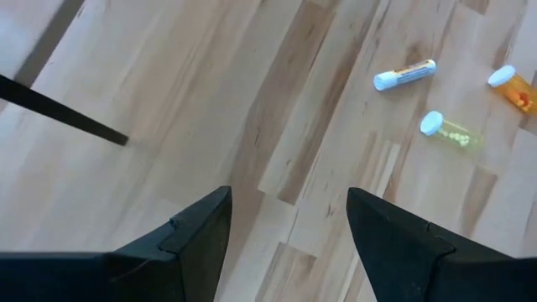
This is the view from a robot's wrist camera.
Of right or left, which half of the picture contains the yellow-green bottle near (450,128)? Right
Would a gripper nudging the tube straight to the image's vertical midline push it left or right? Left
